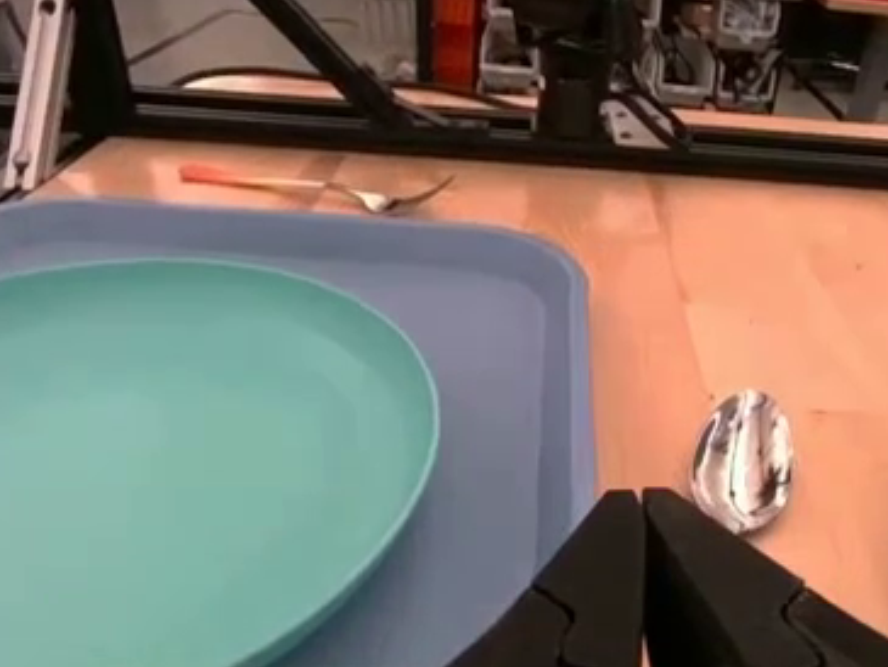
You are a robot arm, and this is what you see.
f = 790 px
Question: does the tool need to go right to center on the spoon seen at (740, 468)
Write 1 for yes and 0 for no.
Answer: 1

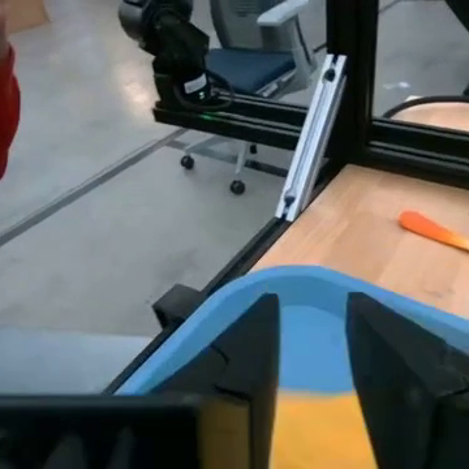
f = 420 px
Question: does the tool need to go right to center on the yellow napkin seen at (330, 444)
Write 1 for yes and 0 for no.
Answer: 1

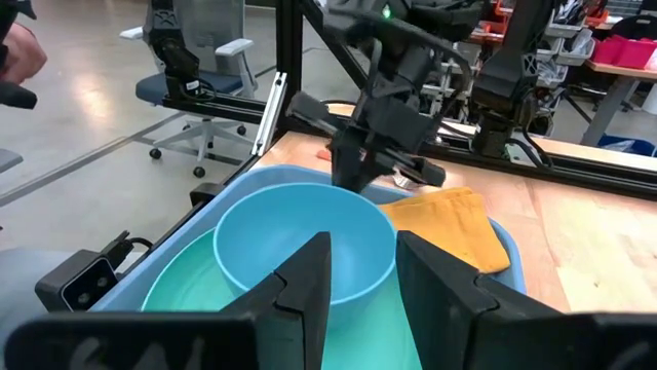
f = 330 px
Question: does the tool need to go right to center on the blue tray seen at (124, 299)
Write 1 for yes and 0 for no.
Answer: 0

